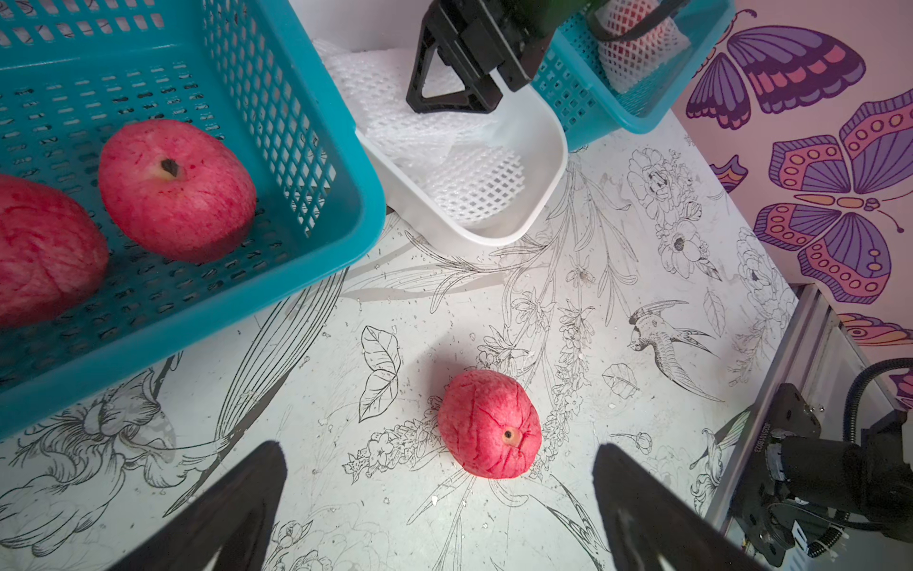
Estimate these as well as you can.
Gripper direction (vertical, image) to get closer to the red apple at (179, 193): up.
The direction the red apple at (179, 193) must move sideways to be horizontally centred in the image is right.
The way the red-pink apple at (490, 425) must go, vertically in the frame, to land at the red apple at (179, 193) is up.
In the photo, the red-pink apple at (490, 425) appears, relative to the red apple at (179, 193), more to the right.
